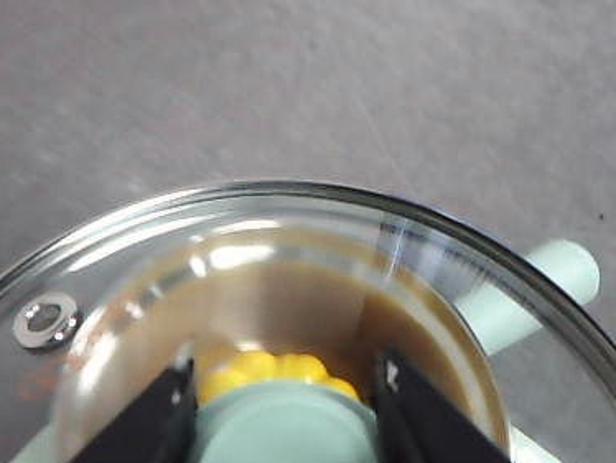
Query: Which has the larger depth value, the spot at pixel (323,178) or the spot at pixel (443,430)?
Result: the spot at pixel (323,178)
Query: Does the spot at pixel (280,455) lie farther from the camera than the spot at pixel (546,117)? Yes or no?
Result: no
Query: What's the depth to the spot at pixel (460,129) in cm?
Result: approximately 53.6 centimetres
Query: Tell me the distance from the viewpoint to the spot at pixel (134,333). Measure in cm.
Result: approximately 14.7 centimetres
Query: what depth is the spot at pixel (320,238) at
Measure in cm.
Result: approximately 16.3 centimetres
